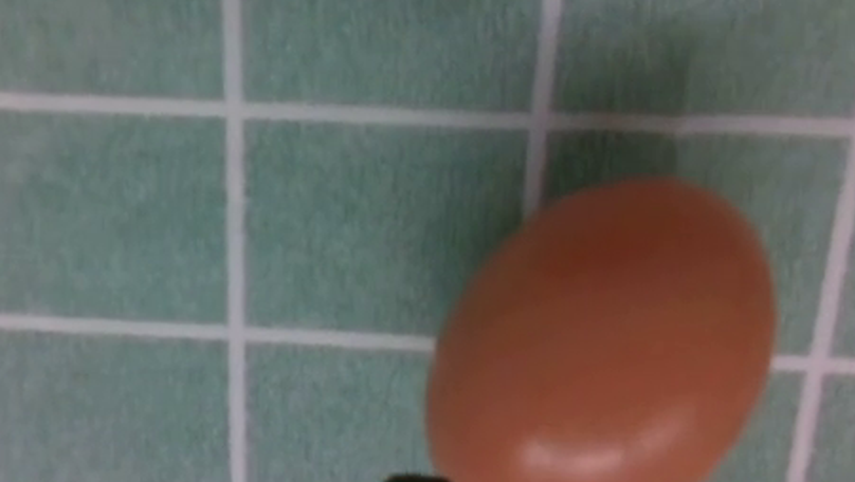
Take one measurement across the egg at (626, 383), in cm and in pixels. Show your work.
Actual span ≈ 4.6 cm
Edge pixels: (485, 264), (720, 462)
Span in the image = √((720 − 485)² + (462 − 264)²) = 307 px
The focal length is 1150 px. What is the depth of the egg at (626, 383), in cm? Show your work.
Depth = focal length × actual span / span in the image = 1150 × 4.6 / 307 = 17.2 cm
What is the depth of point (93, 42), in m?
0.208
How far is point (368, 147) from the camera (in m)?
0.208
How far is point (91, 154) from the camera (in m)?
0.216
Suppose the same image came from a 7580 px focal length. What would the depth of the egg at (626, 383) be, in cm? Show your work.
Depth = focal length × actual span / span in the image = 7580 × 4.6 / 307 = 113.6 cm
